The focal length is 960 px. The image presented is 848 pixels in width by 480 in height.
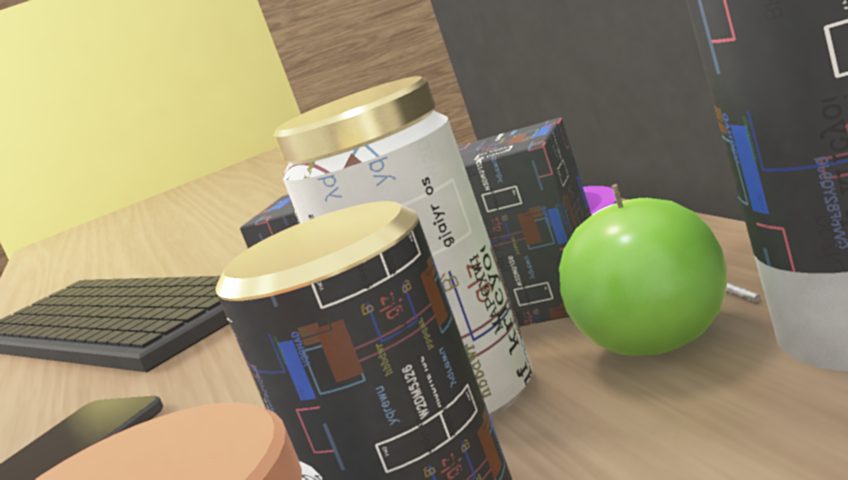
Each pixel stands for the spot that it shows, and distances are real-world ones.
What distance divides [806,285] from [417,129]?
15.9cm

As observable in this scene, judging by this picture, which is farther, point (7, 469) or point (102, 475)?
point (7, 469)

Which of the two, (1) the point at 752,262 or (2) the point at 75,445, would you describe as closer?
(1) the point at 752,262

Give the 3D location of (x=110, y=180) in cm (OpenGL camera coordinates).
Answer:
(-50.8, 9.6, -156.1)

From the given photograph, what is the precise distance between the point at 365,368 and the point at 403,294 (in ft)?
0.078

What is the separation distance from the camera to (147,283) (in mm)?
851

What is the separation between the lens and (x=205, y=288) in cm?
75.6

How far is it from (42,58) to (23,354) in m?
0.828

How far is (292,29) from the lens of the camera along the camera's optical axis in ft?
11.369

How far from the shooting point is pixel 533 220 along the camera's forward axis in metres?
0.482

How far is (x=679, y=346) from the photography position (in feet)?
1.335

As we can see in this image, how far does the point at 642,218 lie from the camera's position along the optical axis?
1.311 feet

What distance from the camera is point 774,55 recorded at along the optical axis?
32.5cm

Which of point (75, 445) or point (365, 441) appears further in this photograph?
point (75, 445)

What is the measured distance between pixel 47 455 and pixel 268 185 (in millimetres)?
751

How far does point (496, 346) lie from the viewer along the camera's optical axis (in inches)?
16.14

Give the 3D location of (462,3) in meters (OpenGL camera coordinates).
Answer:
(0.063, 0.389, -1.587)
